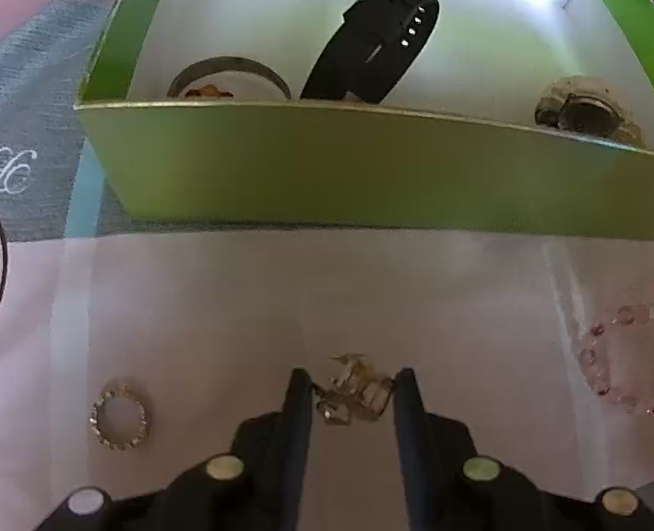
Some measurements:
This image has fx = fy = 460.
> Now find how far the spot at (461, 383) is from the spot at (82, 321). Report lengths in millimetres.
146
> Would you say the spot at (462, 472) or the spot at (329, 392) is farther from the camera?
spot at (329, 392)
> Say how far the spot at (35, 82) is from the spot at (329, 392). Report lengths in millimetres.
211
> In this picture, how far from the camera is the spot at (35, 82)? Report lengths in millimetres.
192
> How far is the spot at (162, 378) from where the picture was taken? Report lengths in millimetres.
153
